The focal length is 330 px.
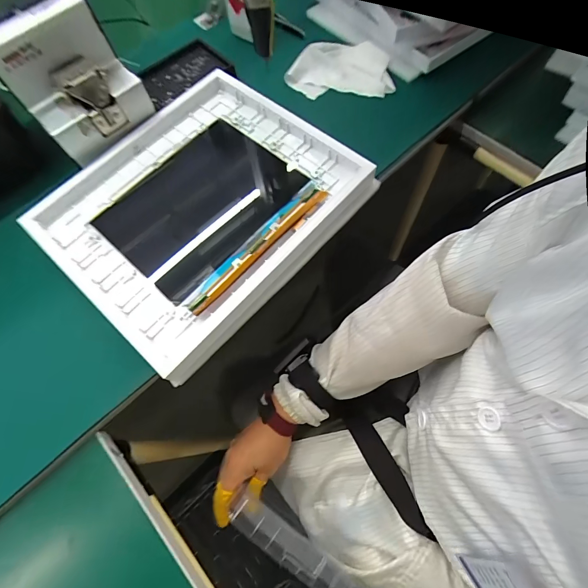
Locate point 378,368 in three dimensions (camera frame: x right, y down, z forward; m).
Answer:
(0.096, 0.084, 0.378)

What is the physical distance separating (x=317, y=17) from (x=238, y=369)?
22.97 inches

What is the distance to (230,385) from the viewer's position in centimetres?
53.4

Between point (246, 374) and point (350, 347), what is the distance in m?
0.23

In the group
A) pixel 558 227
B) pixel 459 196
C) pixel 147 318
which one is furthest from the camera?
pixel 459 196

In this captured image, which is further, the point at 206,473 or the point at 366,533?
the point at 206,473

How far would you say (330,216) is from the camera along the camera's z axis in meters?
0.37

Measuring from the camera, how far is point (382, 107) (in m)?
0.49

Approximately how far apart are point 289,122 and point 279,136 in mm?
21

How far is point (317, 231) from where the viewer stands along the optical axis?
36.9 centimetres

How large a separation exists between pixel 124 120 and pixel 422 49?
423 mm

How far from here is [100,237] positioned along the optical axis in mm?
387

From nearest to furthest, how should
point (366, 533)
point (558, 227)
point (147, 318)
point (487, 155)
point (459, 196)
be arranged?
point (558, 227)
point (147, 318)
point (366, 533)
point (487, 155)
point (459, 196)

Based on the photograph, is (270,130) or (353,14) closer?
(270,130)

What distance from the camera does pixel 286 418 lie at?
0.42 metres

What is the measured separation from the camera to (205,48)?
484 mm

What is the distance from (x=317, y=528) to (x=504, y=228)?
423 millimetres

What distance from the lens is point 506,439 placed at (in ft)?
0.89

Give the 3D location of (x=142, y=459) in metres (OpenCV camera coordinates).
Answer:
(-0.193, 0.212, 0.427)

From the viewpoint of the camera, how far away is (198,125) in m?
0.44

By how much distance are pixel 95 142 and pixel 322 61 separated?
1.100 feet

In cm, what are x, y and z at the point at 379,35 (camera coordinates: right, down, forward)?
(12.4, -37.2, 48.2)

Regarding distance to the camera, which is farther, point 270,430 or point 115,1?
point 115,1
